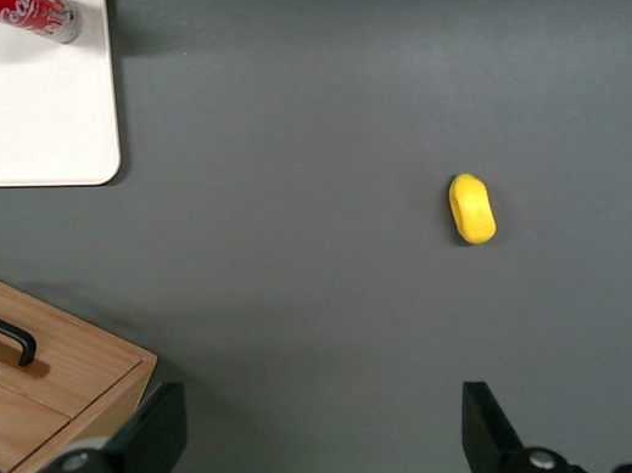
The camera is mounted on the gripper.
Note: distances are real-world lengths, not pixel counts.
[request] Please give distance of pixel [11, 440] from pixel [239, 181].
[reply] 343 mm.
[request] I want to know how far pixel [454, 279] is from the camera.
[reply] 588 mm.
[request] From this vantage point, how far off is pixel [11, 440]?
[reply] 434 mm.
[request] What's the length of the vector from pixel [245, 265] to pixel [454, 279]?
[reply] 268 mm.
